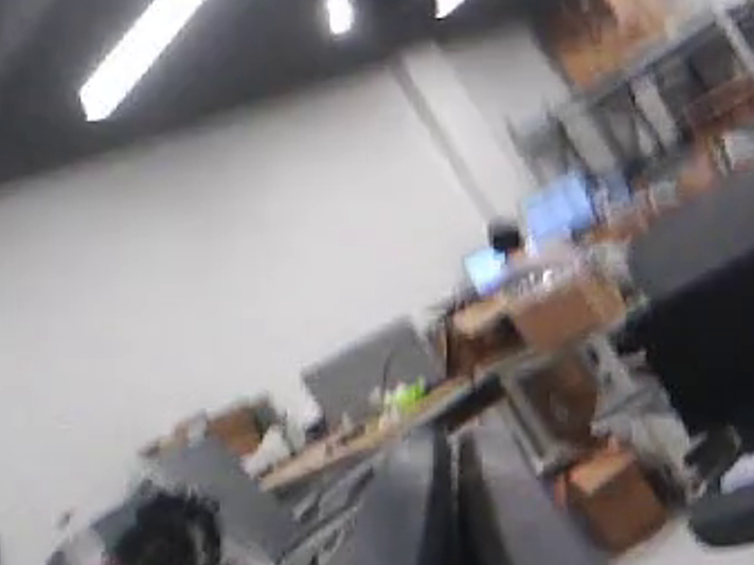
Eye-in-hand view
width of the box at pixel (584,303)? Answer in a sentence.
The true width of the box at pixel (584,303) is 0.2 meters.

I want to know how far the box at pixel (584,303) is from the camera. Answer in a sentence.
The box at pixel (584,303) is at a depth of 3.4 meters.

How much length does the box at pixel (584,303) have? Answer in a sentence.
From one end to the other, the box at pixel (584,303) is roughly 0.4 meters.

